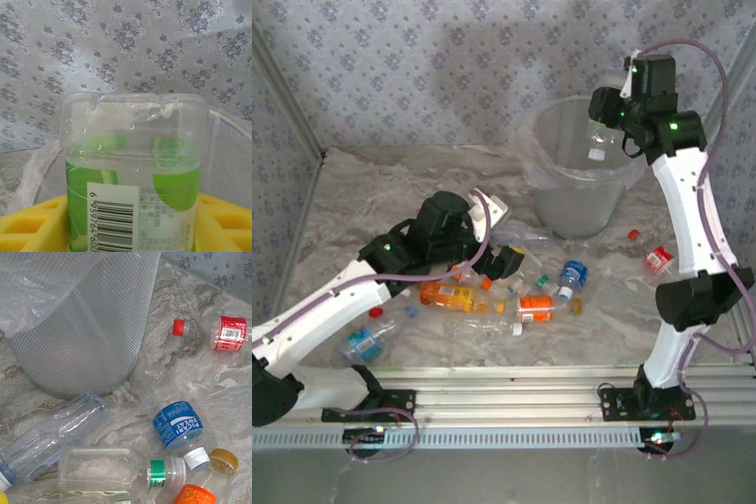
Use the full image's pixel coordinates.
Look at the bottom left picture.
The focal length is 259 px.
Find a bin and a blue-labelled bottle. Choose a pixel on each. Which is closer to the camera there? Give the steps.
Bin: at (85, 331), depth ≈ 29.6 cm
Blue-labelled bottle: at (178, 424), depth ≈ 34.6 cm
Compare the depths: 29.6 < 34.6
Closer: bin
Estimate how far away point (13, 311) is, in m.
0.240
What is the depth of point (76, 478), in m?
0.313
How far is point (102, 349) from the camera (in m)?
0.338
